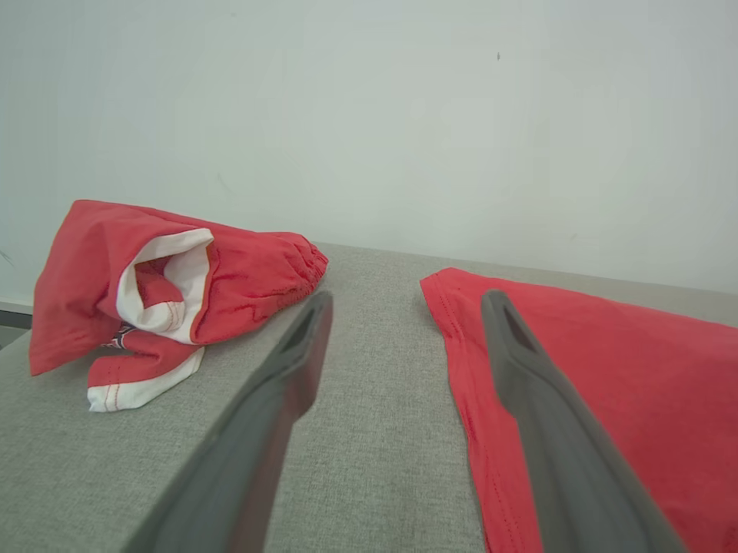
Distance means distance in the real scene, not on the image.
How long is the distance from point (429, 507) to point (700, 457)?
0.154 m

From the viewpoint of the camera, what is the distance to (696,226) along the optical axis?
1.873 feet

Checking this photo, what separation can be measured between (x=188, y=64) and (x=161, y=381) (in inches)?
20.49

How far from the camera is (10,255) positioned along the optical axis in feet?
2.548

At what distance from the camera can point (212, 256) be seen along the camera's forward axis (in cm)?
29.7

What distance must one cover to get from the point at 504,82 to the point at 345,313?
428 millimetres

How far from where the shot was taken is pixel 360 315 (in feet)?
1.105

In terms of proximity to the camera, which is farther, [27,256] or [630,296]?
[27,256]

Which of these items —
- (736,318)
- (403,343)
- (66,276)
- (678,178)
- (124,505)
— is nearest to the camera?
(124,505)

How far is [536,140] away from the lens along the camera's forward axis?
55.7cm

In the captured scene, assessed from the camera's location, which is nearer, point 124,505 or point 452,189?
point 124,505

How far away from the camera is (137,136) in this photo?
2.089 ft

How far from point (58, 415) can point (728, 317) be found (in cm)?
62.2

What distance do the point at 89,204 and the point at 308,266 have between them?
0.169 m

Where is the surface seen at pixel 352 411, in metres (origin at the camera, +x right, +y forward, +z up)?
(-0.010, 0.243, -0.089)

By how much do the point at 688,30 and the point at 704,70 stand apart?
0.062 metres

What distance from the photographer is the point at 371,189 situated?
620 millimetres

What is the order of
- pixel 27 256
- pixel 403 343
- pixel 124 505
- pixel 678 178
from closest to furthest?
pixel 124 505
pixel 403 343
pixel 678 178
pixel 27 256

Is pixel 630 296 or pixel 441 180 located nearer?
pixel 630 296

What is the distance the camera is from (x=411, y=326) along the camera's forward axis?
0.324m

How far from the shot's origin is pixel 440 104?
556 millimetres

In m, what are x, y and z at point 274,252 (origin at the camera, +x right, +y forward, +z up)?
(-0.076, 0.318, 0.020)

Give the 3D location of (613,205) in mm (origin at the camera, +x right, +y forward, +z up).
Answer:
(401, 579, 118)
